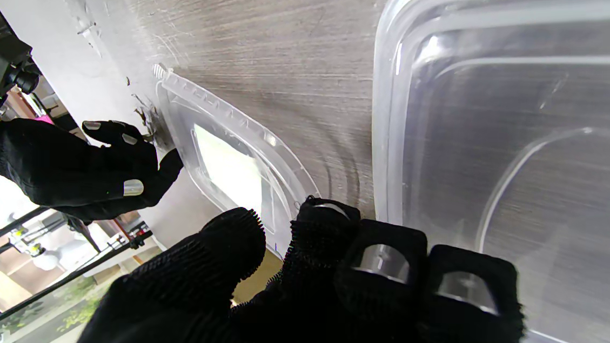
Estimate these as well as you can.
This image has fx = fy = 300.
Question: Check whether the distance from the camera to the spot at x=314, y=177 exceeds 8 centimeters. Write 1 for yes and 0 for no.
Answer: 1

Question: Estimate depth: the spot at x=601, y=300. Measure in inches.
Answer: 3.6

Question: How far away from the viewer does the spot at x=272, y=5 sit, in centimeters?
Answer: 11.5

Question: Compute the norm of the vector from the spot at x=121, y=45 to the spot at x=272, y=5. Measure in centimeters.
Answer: 19.2

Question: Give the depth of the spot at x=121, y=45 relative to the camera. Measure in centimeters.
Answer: 24.0

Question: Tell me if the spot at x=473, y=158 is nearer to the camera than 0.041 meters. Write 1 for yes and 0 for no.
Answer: 0

